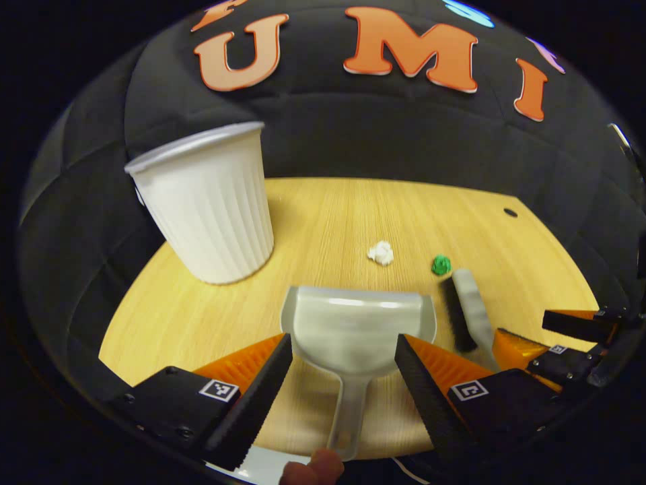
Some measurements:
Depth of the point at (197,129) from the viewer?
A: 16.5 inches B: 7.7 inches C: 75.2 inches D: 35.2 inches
A
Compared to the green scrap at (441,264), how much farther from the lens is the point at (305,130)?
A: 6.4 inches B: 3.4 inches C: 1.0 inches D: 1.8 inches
A
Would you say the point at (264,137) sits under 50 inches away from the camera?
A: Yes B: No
A
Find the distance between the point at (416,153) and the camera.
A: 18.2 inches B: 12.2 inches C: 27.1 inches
A
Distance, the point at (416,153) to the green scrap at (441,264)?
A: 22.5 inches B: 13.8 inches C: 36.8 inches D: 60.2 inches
B
